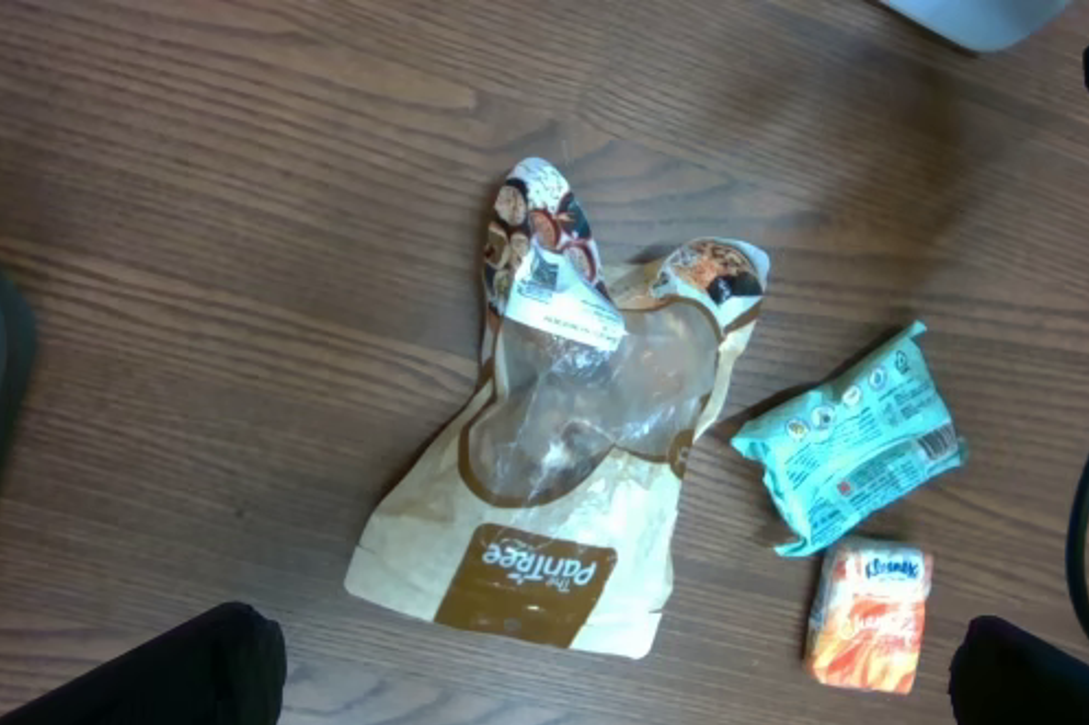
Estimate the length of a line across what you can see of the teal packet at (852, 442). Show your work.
Actual span ≈ 6.9 cm
Edge pixels: (819, 385), (888, 502)
Span in pixels = sqrt((888 - 819)^2 + (502 - 385)^2) = 136 px
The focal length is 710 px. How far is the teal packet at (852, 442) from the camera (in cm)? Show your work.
Depth = focal length * actual span / span in pixels = 710 * 6.9 / 136 = 36.0 cm
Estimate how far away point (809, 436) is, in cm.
34.0
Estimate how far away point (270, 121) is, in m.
0.32
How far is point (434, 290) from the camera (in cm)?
33.6
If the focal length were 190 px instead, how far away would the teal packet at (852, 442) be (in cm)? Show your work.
Depth = focal length * actual span / span in pixels = 190 * 6.9 / 136 = 9.6 cm
